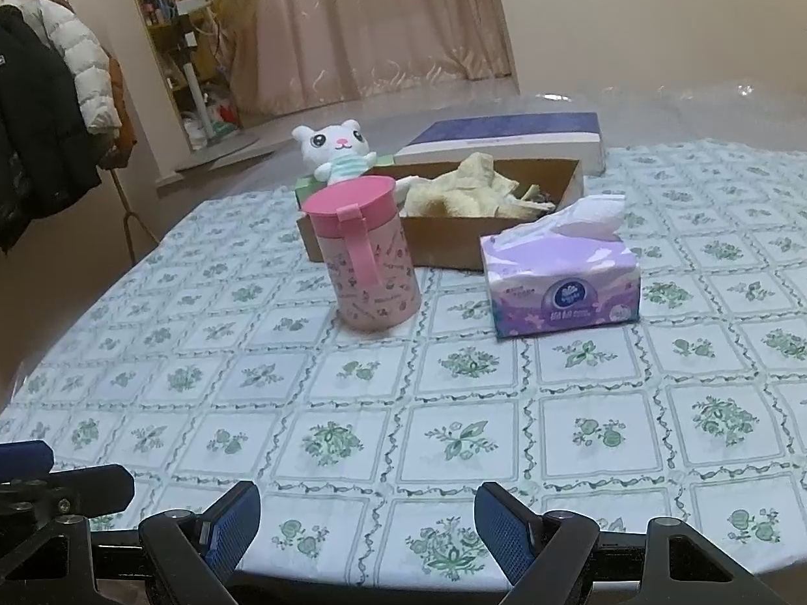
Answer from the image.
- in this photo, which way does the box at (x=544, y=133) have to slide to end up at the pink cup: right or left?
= left
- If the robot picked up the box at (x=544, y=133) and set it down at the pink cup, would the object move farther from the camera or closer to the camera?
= closer
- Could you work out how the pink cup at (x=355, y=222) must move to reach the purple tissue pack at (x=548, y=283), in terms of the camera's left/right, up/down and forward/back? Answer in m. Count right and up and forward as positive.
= [0.161, -0.059, -0.036]
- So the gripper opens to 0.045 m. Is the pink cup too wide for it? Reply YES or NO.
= YES
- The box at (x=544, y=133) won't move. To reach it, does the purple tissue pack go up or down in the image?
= up
